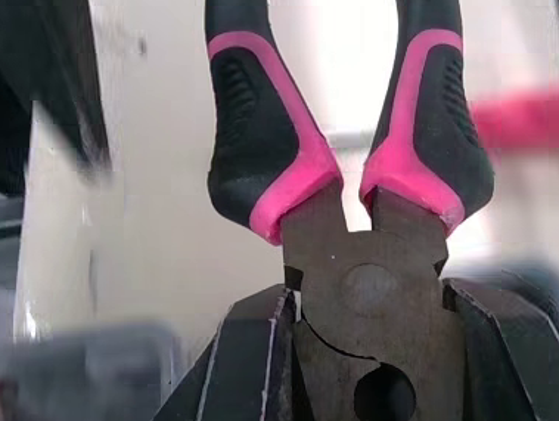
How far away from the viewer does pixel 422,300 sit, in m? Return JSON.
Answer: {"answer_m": 0.087}
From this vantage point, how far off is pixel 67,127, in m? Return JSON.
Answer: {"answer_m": 0.082}
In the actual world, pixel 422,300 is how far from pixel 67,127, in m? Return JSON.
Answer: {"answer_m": 0.057}
